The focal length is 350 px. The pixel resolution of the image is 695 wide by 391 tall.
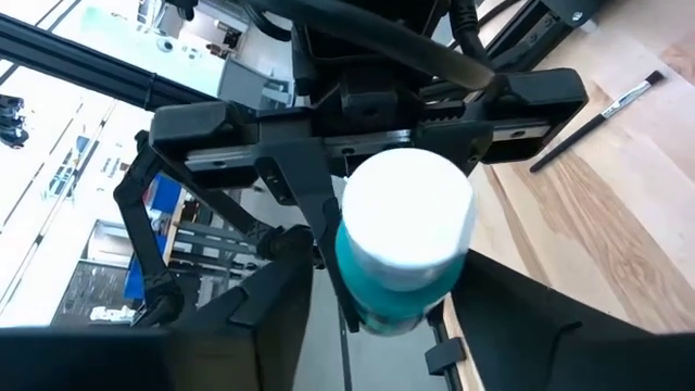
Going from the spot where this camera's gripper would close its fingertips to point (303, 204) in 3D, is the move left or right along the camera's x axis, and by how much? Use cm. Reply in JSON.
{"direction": "left", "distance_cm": 2.8}

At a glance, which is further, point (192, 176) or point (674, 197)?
point (674, 197)

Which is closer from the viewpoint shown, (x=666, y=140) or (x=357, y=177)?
(x=357, y=177)

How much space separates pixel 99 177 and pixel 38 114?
2.677 ft

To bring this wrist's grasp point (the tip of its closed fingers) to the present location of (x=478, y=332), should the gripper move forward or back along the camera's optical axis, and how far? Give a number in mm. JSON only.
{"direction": "back", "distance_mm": 23}

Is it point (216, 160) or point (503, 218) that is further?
point (503, 218)

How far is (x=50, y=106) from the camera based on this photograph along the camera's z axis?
3640 mm

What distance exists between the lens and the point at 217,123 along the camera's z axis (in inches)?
5.71

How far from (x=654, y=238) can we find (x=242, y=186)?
1.035 feet

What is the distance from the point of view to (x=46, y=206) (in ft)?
11.273

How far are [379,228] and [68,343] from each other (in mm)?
50

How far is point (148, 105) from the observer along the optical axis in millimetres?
402

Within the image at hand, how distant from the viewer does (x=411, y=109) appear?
15.2 centimetres

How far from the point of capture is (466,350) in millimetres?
396

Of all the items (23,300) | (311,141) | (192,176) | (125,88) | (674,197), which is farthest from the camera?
(23,300)

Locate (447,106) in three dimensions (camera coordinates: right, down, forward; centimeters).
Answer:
(4.4, -4.0, 15.5)

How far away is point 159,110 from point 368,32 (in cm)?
10.8

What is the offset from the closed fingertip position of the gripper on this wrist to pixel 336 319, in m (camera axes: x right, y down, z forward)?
(-0.085, 0.717, 2.009)

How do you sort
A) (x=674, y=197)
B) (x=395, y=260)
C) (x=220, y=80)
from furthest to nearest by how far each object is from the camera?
(x=220, y=80)
(x=674, y=197)
(x=395, y=260)

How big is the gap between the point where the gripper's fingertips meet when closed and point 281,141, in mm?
65

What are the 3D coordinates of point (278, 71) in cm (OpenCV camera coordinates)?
(-69.5, -125.2, 349.8)

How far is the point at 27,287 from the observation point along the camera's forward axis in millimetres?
3215

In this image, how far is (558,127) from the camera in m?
0.162

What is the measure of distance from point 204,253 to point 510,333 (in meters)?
3.665

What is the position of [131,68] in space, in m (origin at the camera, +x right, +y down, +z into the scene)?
(-0.238, -0.141, 0.384)

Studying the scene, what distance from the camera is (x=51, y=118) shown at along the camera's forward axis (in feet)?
11.890

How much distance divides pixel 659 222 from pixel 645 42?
170 millimetres
